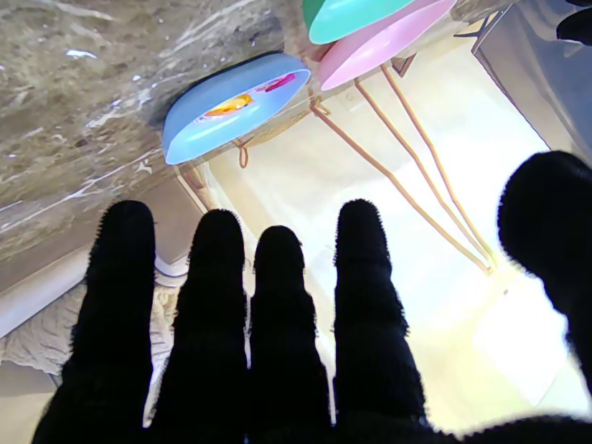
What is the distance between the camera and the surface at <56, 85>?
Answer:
The camera's distance to the surface at <56, 85> comes out to 0.179 m.
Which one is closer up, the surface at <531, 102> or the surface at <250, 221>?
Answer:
Measured from the camera, the closer of the surface at <531, 102> and the surface at <250, 221> is the surface at <250, 221>.
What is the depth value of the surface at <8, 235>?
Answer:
The surface at <8, 235> appears at a camera distance of 0.363 m.
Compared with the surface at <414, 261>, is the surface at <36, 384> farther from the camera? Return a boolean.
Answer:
false
